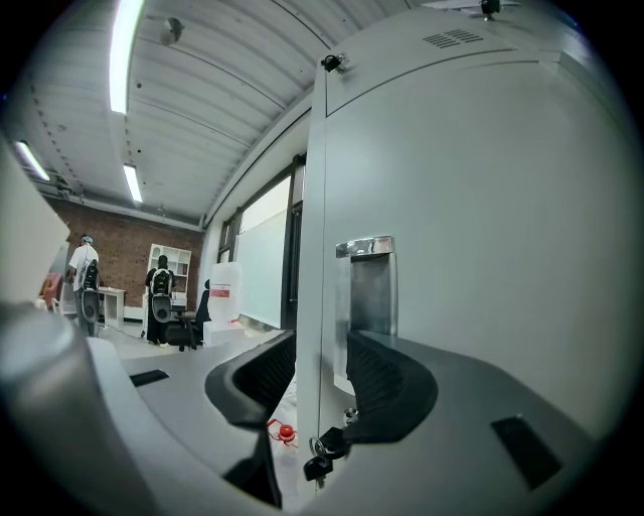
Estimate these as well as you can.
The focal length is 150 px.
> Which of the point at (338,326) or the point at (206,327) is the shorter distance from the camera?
The point at (338,326)
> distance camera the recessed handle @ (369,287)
~10.0cm
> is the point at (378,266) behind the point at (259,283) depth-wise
No
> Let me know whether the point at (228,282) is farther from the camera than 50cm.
Yes
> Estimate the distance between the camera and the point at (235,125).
~132.8cm
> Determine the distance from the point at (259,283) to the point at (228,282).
~68.0cm
